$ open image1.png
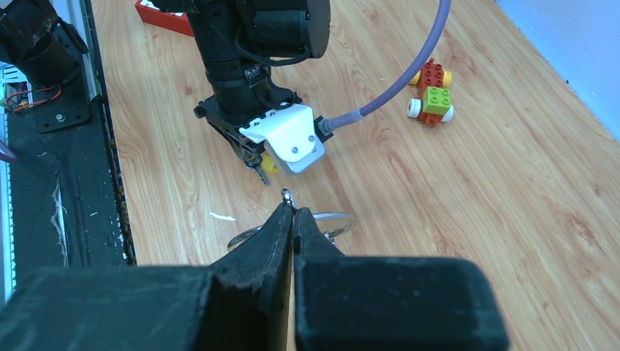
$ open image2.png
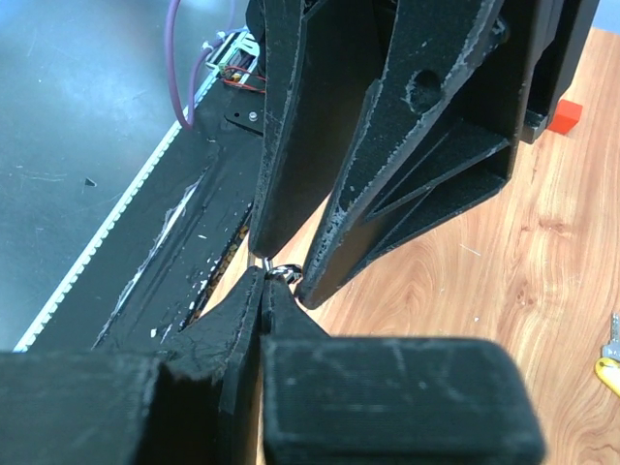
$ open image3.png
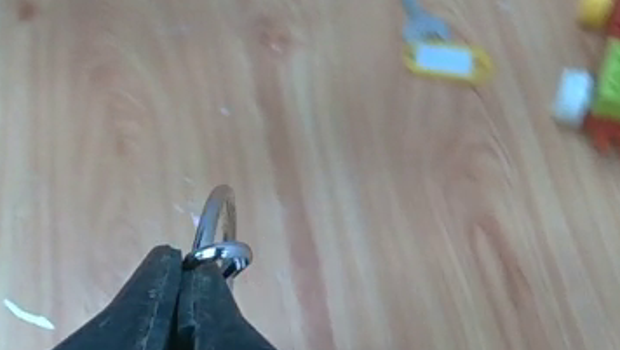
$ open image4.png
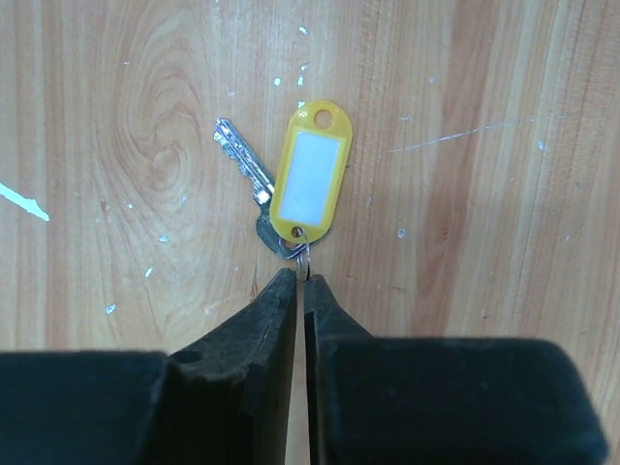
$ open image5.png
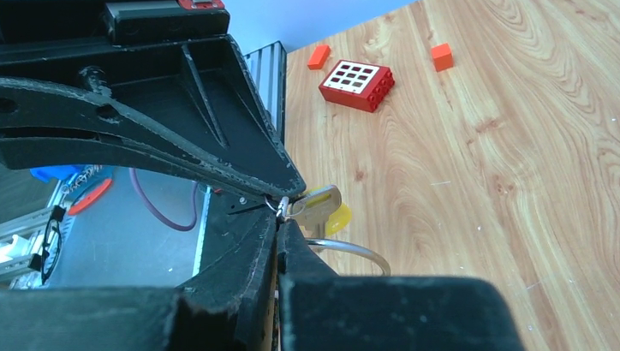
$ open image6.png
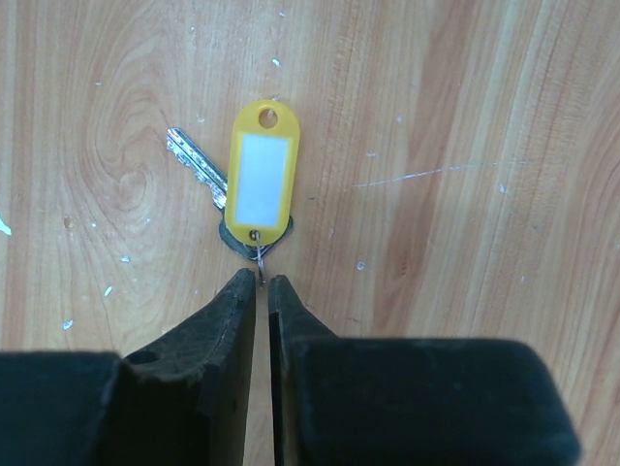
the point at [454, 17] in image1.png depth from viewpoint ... 22.6 inches.
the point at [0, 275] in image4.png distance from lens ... 6.0 inches.
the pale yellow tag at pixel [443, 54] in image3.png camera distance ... 17.4 inches.
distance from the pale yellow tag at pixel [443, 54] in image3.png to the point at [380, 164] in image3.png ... 3.0 inches.
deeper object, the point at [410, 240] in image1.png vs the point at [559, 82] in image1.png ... The point at [559, 82] in image1.png.
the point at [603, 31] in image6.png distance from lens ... 5.6 inches.
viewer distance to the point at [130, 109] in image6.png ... 5.3 inches.
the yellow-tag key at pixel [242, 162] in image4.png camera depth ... 5.6 inches.
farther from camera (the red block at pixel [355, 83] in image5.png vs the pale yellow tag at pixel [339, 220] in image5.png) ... The red block.
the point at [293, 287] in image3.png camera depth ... 15.5 inches.
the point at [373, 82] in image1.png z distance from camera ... 19.7 inches.
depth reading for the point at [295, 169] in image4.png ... 5.5 inches.
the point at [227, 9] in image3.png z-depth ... 18.5 inches.
